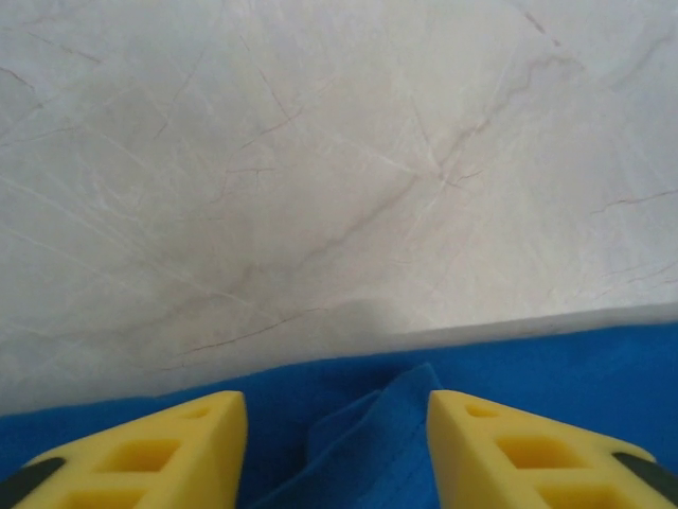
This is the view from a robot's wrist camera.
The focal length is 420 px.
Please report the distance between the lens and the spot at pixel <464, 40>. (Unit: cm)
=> Seen from the camera, the spot at pixel <464, 40> lies at a depth of 13.9cm.
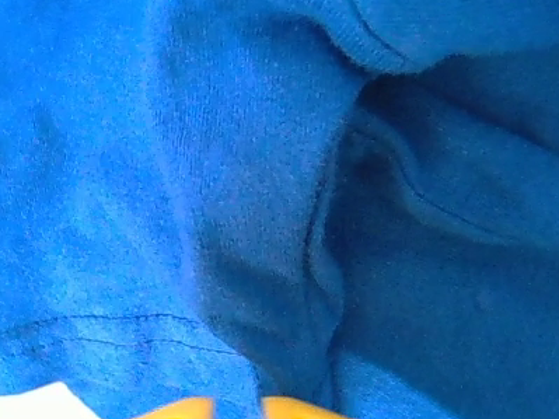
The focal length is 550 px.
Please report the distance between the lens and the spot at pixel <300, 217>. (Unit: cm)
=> Seen from the camera, the spot at pixel <300, 217> lies at a depth of 8.6cm.
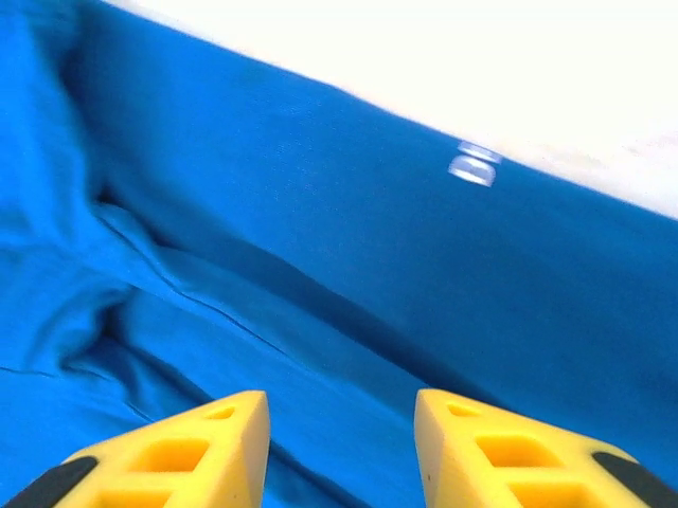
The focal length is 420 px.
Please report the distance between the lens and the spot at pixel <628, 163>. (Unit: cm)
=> Seen from the camera, the spot at pixel <628, 163> lies at a depth of 10.7cm.
